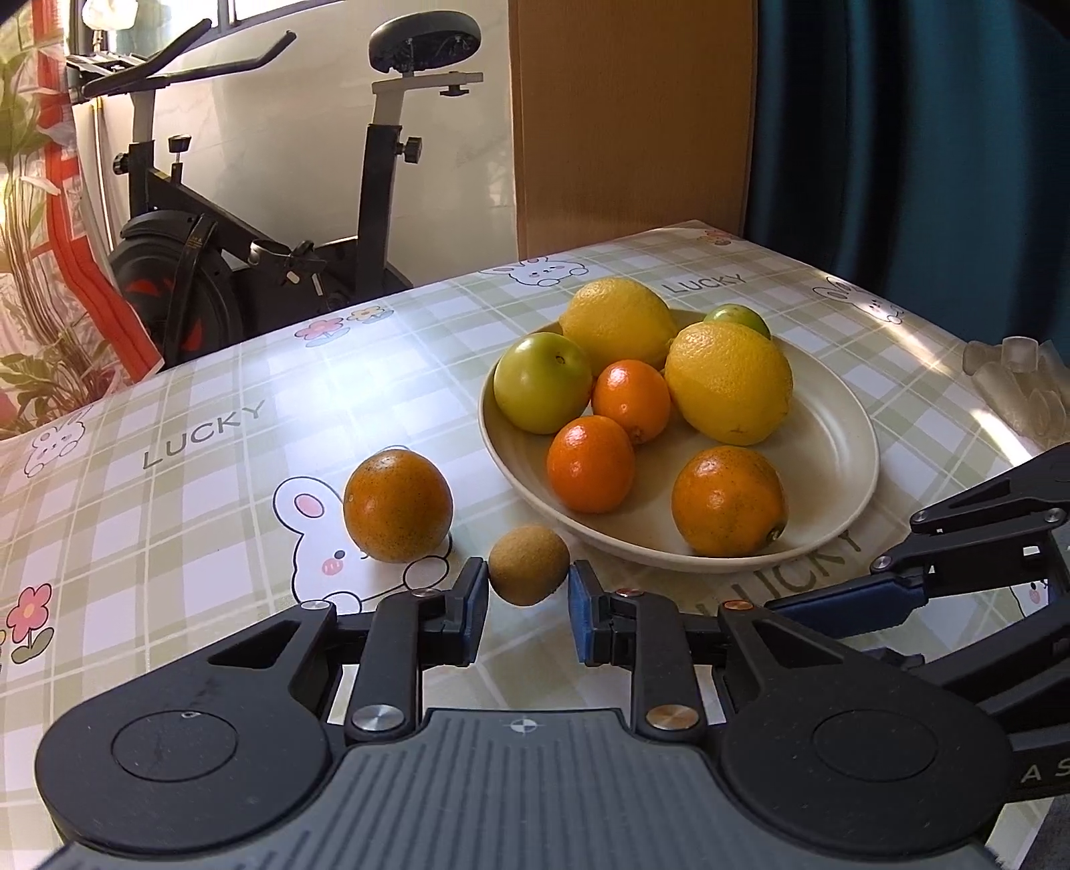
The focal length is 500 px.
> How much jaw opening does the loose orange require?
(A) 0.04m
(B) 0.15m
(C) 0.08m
(A)
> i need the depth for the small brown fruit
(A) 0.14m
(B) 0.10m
(A)
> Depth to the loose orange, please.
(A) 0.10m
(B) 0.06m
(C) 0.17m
(C)
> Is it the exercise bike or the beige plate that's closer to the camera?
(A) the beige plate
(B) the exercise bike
(A)
